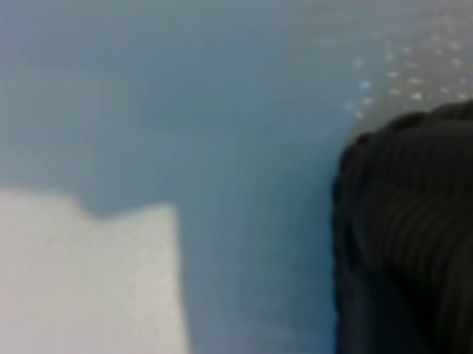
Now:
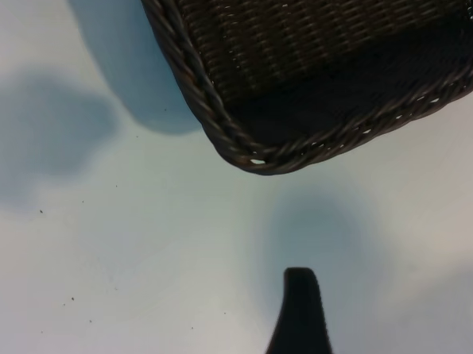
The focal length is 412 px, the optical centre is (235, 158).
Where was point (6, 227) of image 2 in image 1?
out of view
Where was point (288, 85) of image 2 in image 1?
out of view
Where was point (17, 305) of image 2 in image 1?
out of view
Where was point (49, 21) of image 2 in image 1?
[99, 220]
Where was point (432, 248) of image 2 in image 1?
out of view
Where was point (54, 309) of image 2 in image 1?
out of view
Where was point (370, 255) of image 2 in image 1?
out of view
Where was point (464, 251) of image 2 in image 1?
out of view
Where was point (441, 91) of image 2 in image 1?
out of view
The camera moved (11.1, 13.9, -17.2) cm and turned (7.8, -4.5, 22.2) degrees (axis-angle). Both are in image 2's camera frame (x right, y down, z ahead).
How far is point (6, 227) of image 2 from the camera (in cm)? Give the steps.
Match in image 1: out of view, so can't triangulate
Depth ≈ 26.7 cm
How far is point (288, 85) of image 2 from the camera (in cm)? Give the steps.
Match in image 1: out of view, so can't triangulate
Depth ≈ 31.5 cm
